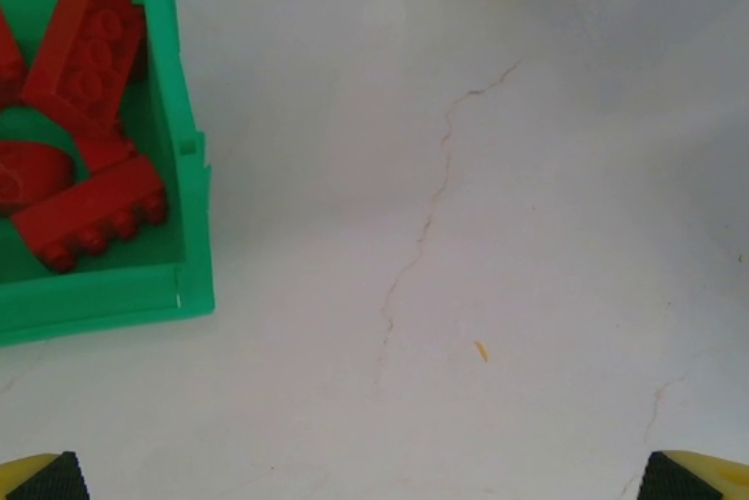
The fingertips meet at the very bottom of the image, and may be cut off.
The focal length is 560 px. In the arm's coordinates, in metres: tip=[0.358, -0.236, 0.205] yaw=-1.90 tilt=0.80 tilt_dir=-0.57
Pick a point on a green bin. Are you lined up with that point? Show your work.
Green bin: at (179, 146)
Where the gripper would land if lowered vertically: (265, 468)
Offset right in the picture: about -0.045 m
Offset up in the picture: about 0.120 m
Picture right, in the arm's axes = (cos(yaw), sin(yaw)) = (cos(-1.90), sin(-1.90)) = (-0.323, -0.946)
Picture up, in the arm's axes = (-sin(yaw), cos(yaw)) = (0.946, -0.323)
Move = offset right * picture right + offset up * picture up = -0.045 * (-0.323, -0.946) + 0.120 * (0.946, -0.323) = (0.128, 0.004) m
New position = tip + move = (0.358, -0.236) + (0.128, 0.004) = (0.486, -0.232) m
Distance to move = sqrt(0.128^2 + 0.004^2) = 0.128 m
Lined up (within 0.02 m)? 0.128 >= 0.02, so no
